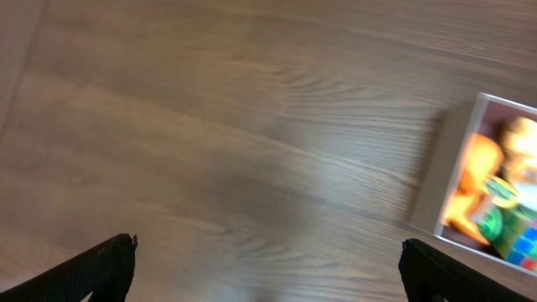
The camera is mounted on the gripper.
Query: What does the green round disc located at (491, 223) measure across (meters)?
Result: ~0.028 m.
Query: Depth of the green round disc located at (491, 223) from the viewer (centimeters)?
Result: ~36.0 cm.
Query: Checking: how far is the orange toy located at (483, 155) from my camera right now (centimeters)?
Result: ~36.0 cm.
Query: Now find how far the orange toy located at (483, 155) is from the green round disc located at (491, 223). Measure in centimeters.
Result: ~9.2 cm.
